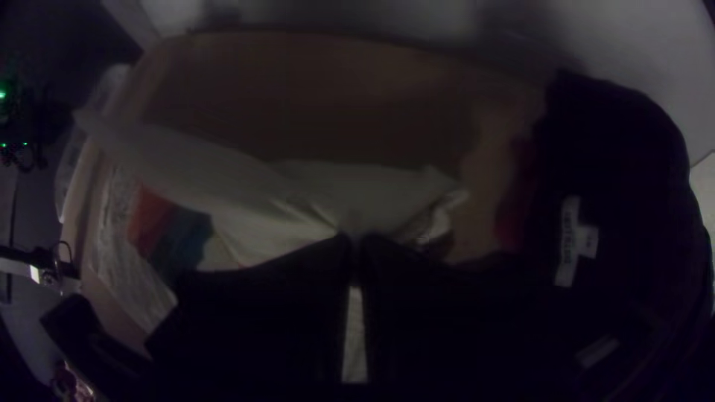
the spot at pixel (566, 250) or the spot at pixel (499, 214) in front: The spot at pixel (566, 250)
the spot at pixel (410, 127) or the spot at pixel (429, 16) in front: The spot at pixel (410, 127)
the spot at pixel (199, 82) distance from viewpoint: 363mm
